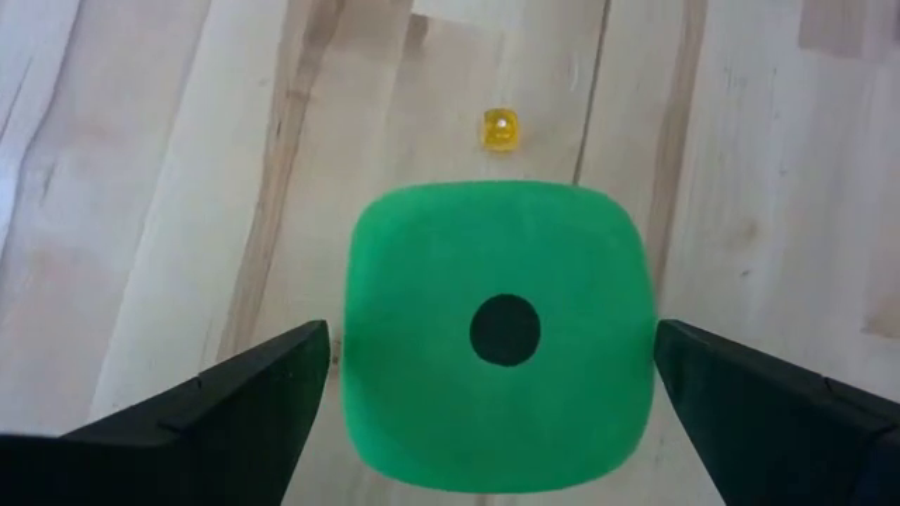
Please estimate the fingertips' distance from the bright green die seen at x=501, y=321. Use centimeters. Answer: 0.4
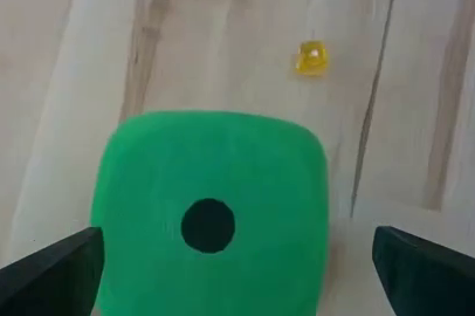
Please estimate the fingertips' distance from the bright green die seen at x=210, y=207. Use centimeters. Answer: 1.7
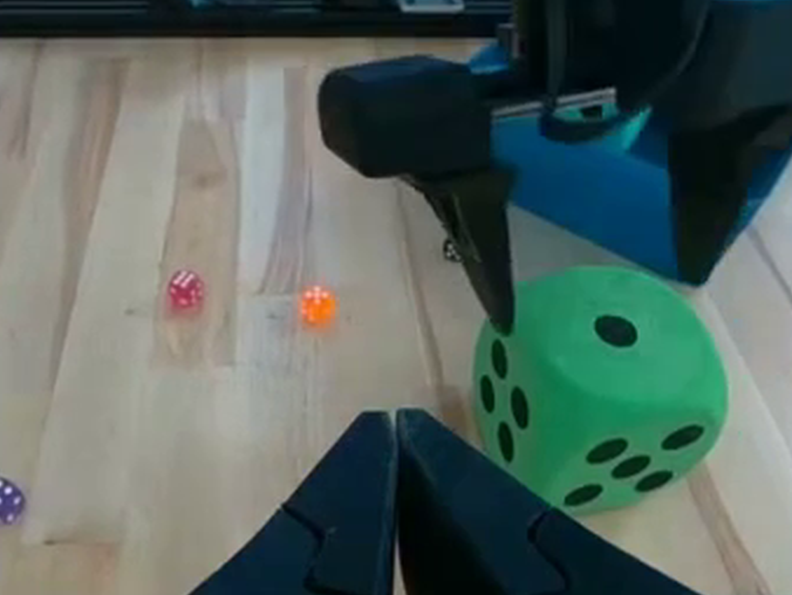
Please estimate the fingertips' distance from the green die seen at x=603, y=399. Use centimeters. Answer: 19.0
